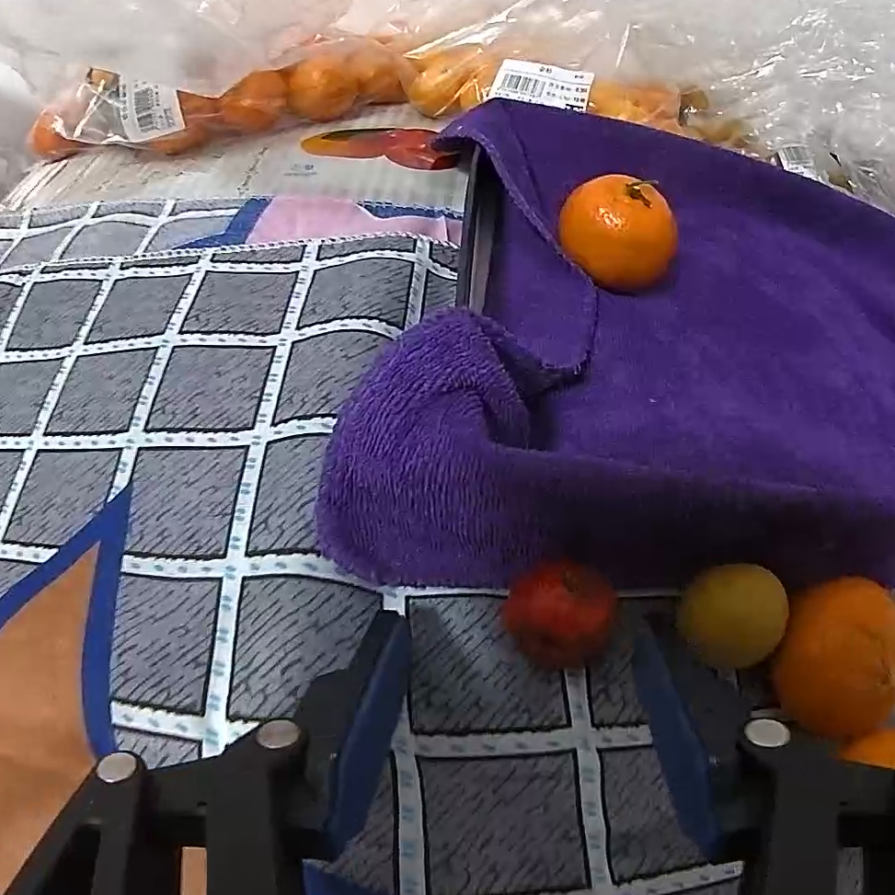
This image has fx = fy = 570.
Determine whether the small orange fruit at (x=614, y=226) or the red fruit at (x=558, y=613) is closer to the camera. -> the red fruit
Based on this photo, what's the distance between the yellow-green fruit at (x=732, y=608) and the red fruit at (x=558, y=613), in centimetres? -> roughly 4 centimetres
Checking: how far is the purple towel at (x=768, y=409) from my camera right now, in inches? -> roughly 7 inches
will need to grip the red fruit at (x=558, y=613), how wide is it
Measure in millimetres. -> roughly 24 millimetres
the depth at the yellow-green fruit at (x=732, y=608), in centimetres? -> roughly 12 centimetres
